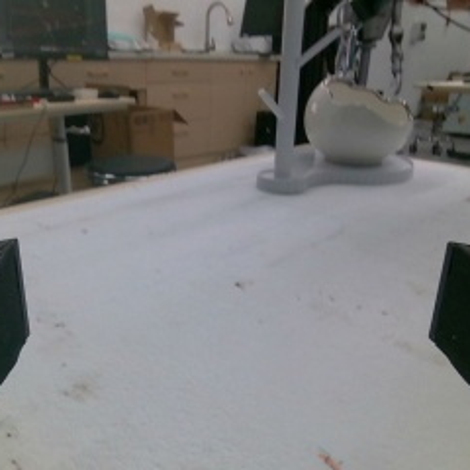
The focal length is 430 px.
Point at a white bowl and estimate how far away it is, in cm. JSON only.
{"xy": [357, 122], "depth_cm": 50.4}
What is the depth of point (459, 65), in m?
3.314
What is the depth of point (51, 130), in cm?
193.3
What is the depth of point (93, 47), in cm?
185.2
